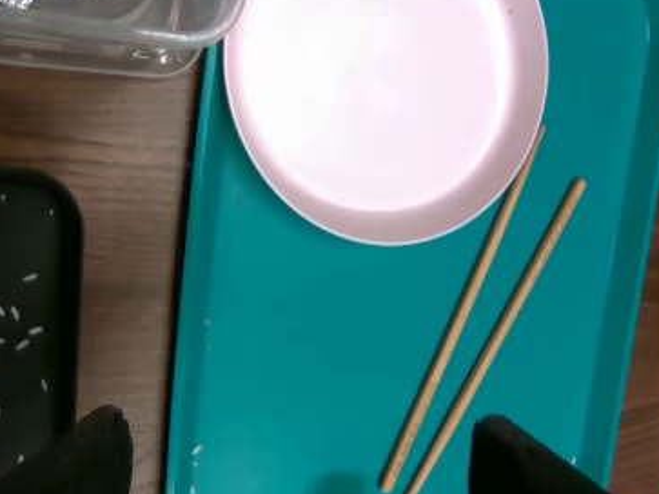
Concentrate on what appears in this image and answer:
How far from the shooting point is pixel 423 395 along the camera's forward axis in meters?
0.362

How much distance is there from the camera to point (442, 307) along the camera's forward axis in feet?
1.186

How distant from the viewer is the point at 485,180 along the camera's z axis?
0.346 meters

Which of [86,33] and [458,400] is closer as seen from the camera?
[86,33]

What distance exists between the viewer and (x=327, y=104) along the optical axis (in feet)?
1.019

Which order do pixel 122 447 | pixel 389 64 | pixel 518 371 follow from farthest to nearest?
pixel 518 371
pixel 389 64
pixel 122 447

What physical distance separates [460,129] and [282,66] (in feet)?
0.368

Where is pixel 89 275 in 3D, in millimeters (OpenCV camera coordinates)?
(-118, 14, 285)

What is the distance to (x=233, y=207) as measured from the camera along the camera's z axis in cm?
30.4

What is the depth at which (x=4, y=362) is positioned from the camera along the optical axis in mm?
273

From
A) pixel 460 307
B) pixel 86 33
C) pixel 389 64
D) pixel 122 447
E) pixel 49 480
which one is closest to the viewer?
pixel 49 480

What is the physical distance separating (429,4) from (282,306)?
184mm

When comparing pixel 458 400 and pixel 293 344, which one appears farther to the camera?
pixel 458 400

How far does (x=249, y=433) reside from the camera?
32.8 centimetres

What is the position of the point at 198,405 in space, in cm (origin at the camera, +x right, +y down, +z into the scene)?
(-7.0, 8.4, 31.3)

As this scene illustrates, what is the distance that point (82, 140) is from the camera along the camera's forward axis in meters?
0.273

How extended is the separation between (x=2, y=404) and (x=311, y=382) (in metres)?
0.158

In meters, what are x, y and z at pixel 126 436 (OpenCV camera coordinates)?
(-0.034, 0.031, 0.097)

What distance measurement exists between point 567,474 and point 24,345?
267mm

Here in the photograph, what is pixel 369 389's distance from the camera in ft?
1.153

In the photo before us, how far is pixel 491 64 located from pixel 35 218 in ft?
0.853

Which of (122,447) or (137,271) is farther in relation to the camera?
(137,271)

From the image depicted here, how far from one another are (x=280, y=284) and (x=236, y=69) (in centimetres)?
11.4
